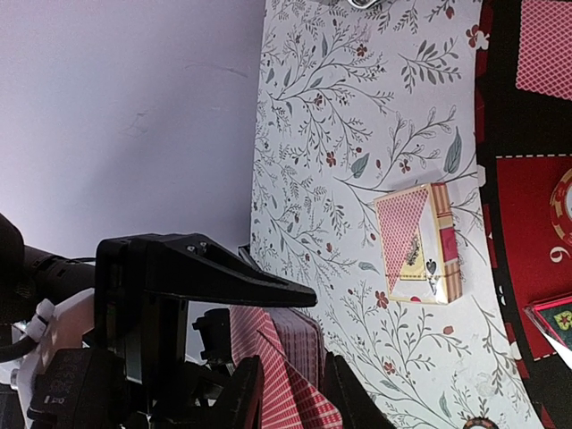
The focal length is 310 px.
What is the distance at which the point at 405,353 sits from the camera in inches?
10.17

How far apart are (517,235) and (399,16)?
203 mm

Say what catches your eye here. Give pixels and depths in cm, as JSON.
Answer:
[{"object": "card box", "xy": [420, 244], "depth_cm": 21.5}, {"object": "cards", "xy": [286, 358], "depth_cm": 10.6}]

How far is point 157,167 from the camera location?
53.1cm

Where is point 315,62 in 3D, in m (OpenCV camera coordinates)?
(0.034, -0.186, 0.344)

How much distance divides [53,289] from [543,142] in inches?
11.49

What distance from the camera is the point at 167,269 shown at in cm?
11.8

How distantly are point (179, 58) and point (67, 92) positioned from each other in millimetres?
211

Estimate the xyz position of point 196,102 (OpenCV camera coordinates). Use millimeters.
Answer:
(-169, -204, 520)

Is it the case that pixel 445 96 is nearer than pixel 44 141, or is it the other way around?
pixel 445 96

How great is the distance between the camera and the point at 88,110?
0.432 meters

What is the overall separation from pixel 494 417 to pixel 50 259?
336 mm

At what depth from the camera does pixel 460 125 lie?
0.191 metres

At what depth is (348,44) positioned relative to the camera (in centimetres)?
28.5

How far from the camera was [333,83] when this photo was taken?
31.8 centimetres

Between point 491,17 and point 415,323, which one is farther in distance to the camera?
point 415,323

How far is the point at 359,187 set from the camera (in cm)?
30.2

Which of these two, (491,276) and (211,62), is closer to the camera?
(491,276)
